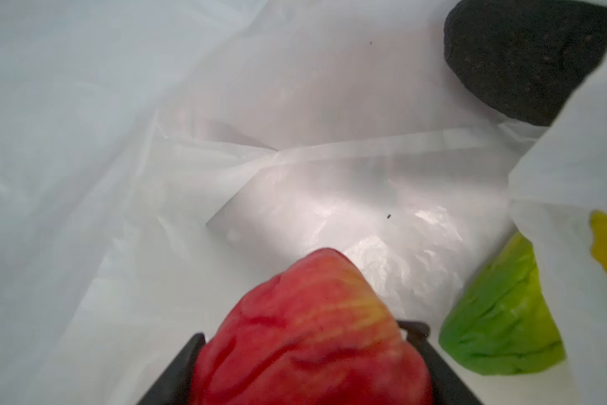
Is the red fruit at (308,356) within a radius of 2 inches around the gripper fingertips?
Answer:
yes
